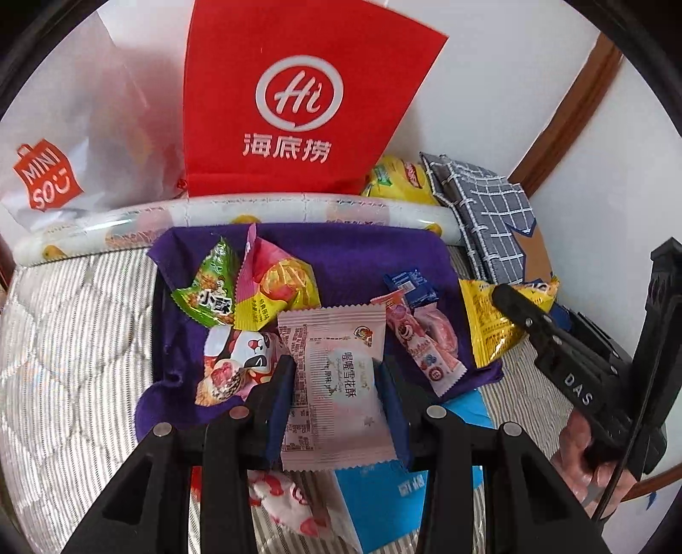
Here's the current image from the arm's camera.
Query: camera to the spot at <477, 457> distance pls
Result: Roughly 6.1 centimeters
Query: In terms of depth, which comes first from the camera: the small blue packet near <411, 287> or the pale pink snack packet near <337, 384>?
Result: The pale pink snack packet
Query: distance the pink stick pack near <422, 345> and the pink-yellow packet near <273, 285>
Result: Roughly 14.1 centimeters
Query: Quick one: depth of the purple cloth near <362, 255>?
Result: Roughly 30.6 centimeters
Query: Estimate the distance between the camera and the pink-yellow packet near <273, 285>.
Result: Roughly 18.7 centimeters
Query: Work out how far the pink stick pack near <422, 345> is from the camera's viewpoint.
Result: Roughly 22.7 centimeters
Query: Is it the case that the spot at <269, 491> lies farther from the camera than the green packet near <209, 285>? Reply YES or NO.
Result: NO
